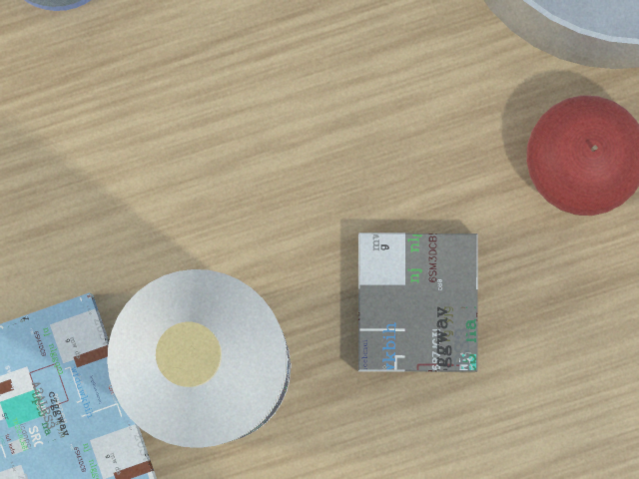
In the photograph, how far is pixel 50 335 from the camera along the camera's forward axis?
140.1 cm

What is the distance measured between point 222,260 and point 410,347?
4.91 inches

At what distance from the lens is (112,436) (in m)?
1.396

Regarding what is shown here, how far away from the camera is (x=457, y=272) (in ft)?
4.590

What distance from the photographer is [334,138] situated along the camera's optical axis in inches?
56.33

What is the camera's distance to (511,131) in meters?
1.431

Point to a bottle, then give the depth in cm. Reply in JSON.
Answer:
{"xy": [198, 359], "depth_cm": 111.0}

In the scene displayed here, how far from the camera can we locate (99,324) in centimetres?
140.1

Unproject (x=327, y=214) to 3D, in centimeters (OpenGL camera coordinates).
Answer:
(0.5, 1.5, -142.7)

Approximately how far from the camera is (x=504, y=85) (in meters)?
1.433

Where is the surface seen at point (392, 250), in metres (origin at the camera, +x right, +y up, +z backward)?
(0.043, -0.007, -1.400)

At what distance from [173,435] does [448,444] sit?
11.13 inches

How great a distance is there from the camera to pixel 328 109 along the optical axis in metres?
1.432

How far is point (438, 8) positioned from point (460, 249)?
14.9 centimetres

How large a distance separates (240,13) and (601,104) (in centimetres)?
22.4
